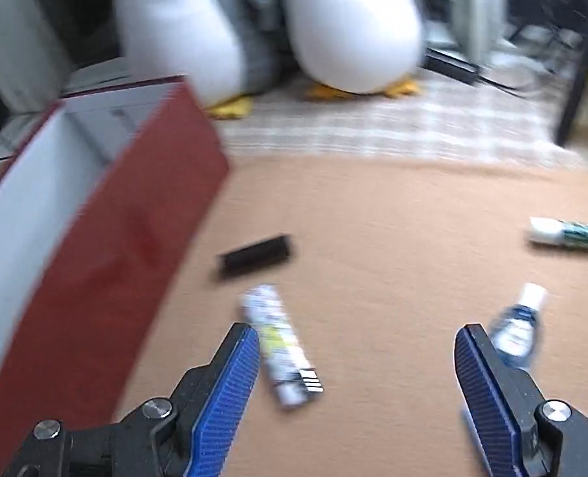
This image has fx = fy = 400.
What's the distance between point (x=276, y=143) and point (x=352, y=426)? Report lengths in cm. Roughly 25.1 centimetres
Which is farther away in this picture, point (x=87, y=443) or point (x=335, y=143)? Point (x=335, y=143)
Compute the depth of point (x=376, y=170) in camera coordinates. Report lengths in cm. Roughly 30.5 centimetres
I need to know: is point (x=537, y=22) over 20 centimetres from the camera? (Y/N) Y
If I'm looking through this camera, how far away is point (x=352, y=426)? Report lengths in cm. Roughly 20.5 centimetres
If I'm looking through this camera, how far away is point (x=276, y=143)? Report lengths in cm. Roughly 35.9 centimetres
